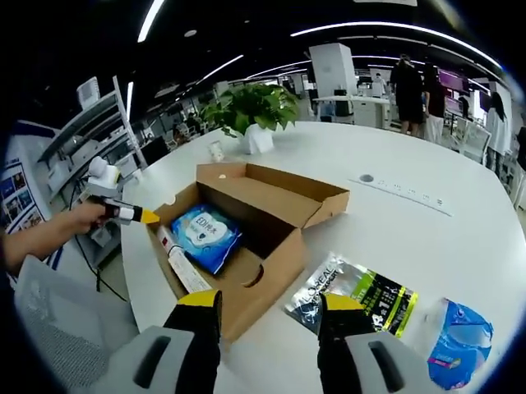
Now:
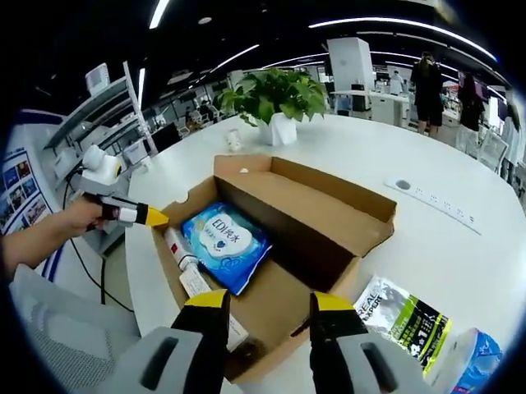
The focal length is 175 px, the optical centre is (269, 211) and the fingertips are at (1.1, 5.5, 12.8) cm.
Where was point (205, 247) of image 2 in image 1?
[190, 239]
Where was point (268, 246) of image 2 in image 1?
[239, 234]
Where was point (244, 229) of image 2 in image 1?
[221, 223]
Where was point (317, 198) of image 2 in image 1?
[281, 194]
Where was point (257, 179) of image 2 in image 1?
[233, 182]
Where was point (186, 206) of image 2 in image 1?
[174, 207]
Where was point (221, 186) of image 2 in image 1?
[203, 190]
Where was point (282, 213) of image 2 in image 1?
[250, 206]
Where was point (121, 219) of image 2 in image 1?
[120, 217]
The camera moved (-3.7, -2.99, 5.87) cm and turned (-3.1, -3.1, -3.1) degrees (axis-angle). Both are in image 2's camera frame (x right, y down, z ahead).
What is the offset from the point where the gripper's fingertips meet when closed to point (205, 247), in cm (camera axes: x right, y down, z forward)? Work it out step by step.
Match in image 1: (190, 239)
Lens distortion: small
Corrected for the turn = (190, 239) rotated by (3.1, 3.1, 3.1) degrees = (201, 225)
Disparity in y = 225 - 247 = -22 px
Pixels from centre = 225 - 211 = 14 px
Depth = (focal length * move down - pixels from centre * move ahead) / disparity = (175 * (-2.99) - 14 * 5.87) / (-22) = (-523.25 - 82.18) / (-22) = -605.43 / (-22) = 27.5 cm
Right of the camera ≈ -10.7 cm
Down from the camera ≈ 6.0 cm
Offset = (right, down, depth) - fingertips = (-10.7, 6.0, 27.5) - (1.1, 5.5, 12.8) = (-11.8, 0.5, 14.7) cm
Between the fingers? no
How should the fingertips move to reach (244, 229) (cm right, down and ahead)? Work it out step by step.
Match in image 1: (221, 223)
Lens distortion: small
Corrected for the turn = (221, 223) rotated by (3.1, 3.1, 3.1) degrees = (231, 211)
Disparity in y = 211 - 229 = -18 px
Pixels from centre = 211 - 211 = 0 px
Depth = (focal length * move down - pixels from centre * move ahead) / disparity = (175 * (-2.99) - 0 * 5.87) / (-18) = (-523.25 - 0) / (-18) = -523.25 / (-18) = 29.1 cm
Right of the camera = (x - centre x) * depth / focal length = (244 - 269) * 29.1 / 175 = -4.2 cm
Down from the camera = (y - centre y) * depth / focal length = (229 - 211) * 29.1 / 175 = 3.0 cm
Offset = (right, down, depth) - fingertips = (-4.2, 3.0, 29.1) - (1.1, 5.5, 12.8) = (-5.3, -2.5, 16.3) cm
Between the fingers? no
